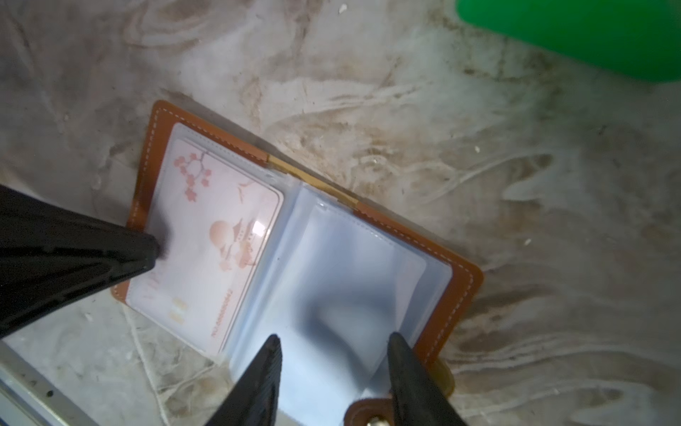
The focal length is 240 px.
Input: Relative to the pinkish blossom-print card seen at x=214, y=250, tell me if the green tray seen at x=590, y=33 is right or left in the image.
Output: right
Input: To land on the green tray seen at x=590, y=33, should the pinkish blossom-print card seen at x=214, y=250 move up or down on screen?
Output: up
